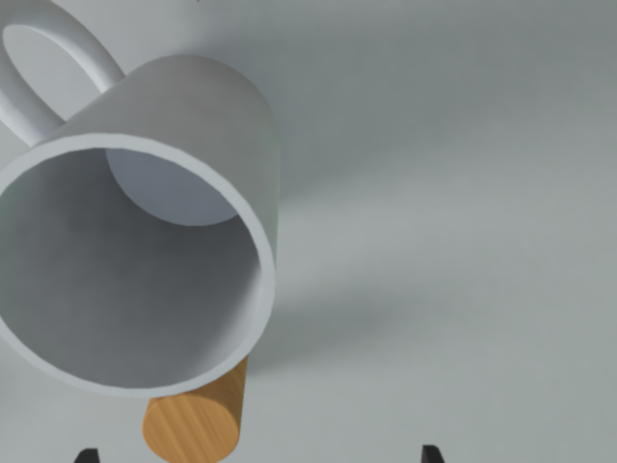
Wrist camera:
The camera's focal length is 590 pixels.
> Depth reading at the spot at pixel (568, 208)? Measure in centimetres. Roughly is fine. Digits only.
24
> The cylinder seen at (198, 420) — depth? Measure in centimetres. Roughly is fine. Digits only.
22
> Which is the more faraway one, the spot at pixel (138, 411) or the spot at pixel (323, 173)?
spot at pixel (138, 411)
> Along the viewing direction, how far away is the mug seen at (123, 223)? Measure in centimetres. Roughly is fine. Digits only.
22
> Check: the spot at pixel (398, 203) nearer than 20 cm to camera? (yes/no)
No.
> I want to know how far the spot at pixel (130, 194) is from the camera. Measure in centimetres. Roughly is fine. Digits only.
23
